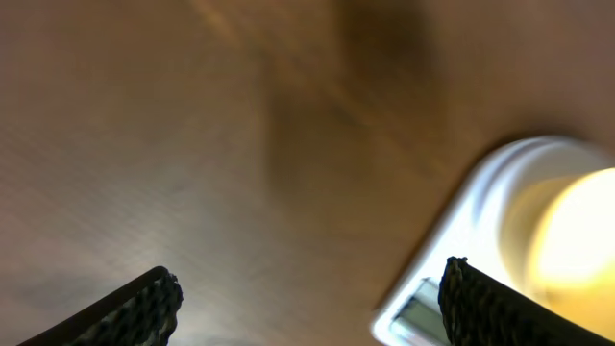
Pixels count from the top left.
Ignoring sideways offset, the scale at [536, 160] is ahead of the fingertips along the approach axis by 6 inches.
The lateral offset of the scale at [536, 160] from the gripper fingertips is 7 inches to the right.
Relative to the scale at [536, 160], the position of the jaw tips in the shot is lower.
